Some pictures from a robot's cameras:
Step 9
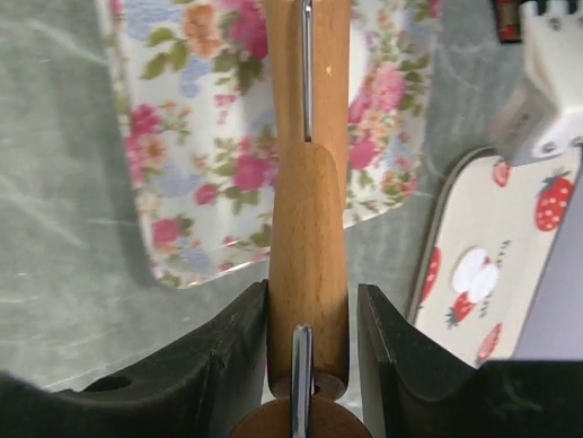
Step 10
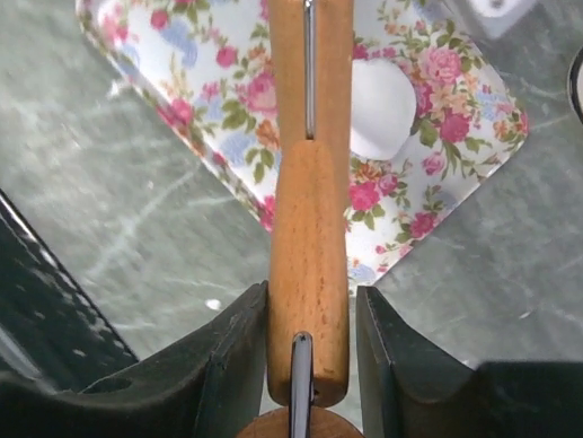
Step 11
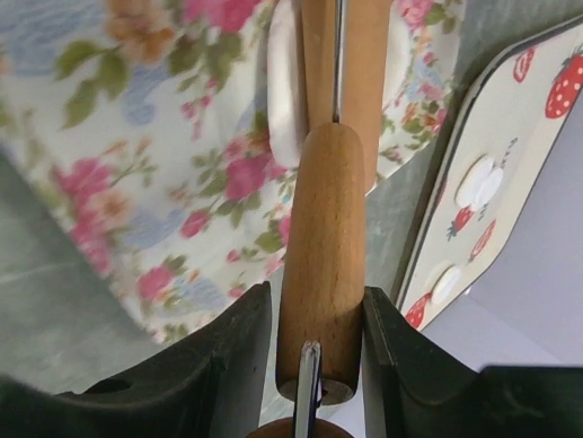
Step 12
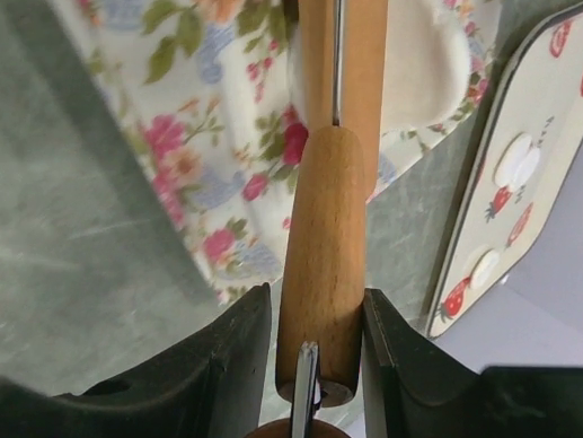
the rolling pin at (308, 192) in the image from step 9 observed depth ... 17.3 cm
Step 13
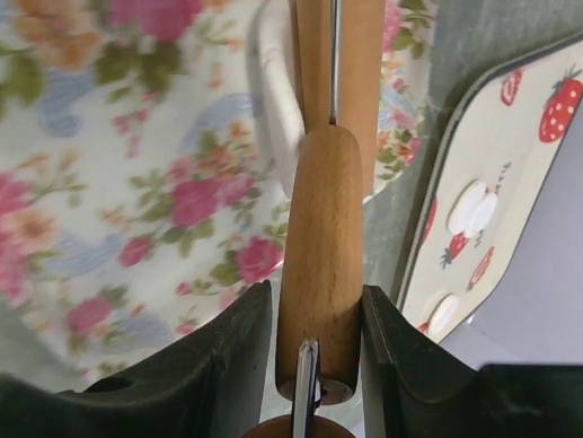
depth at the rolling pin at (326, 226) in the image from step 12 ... 14.2 cm
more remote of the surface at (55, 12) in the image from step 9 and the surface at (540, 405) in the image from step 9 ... the surface at (55, 12) in the image from step 9
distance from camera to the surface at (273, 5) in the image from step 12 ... 18.2 cm
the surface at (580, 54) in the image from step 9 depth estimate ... 21.6 cm
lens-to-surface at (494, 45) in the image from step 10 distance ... 38.6 cm
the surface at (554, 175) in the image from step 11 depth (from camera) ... 60.0 cm
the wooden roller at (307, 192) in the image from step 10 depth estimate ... 15.6 cm
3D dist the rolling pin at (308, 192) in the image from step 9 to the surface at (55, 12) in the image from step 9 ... 13.8 cm
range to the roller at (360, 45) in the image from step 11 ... 17.5 cm
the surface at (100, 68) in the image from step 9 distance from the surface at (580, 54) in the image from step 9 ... 22.2 cm
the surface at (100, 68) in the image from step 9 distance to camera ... 23.6 cm
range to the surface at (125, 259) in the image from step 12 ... 19.9 cm
